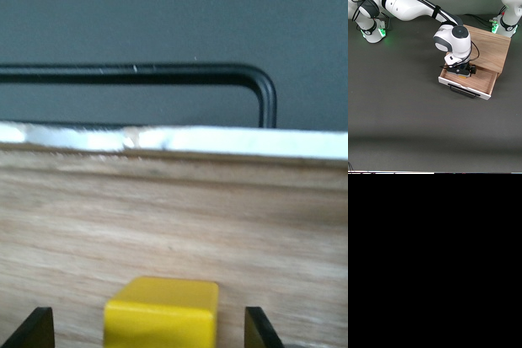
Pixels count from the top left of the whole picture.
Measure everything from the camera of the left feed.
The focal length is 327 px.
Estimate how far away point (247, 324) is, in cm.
14.3
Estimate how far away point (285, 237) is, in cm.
17.6
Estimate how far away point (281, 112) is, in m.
0.278
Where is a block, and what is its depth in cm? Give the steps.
Position in the image: (160, 342)
Edges: (104, 339), (216, 342)
Size in the image = sqrt((216 - 104)^2 + (342 - 339)^2) = 112 px
Physical size: about 4.8 cm
Distance from the camera = focal length * physical size / size in the image = 327 * 4.8 / 112 = 14.0 cm
